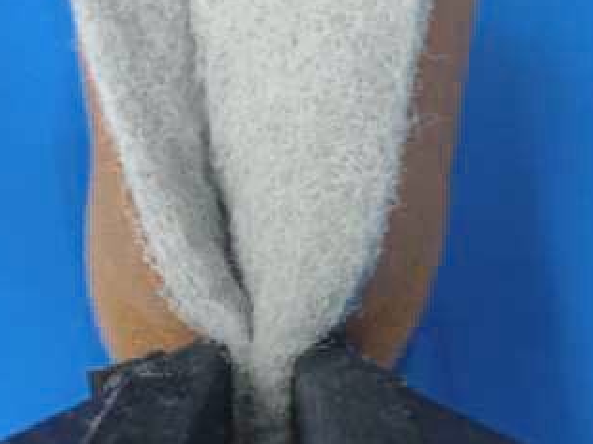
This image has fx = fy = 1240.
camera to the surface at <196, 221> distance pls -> 154 mm
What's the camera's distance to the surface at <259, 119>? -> 157 mm
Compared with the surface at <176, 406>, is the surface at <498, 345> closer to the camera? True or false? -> false
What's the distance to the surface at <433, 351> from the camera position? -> 189 mm
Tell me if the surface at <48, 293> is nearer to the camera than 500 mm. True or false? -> true
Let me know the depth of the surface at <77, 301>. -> 190 mm
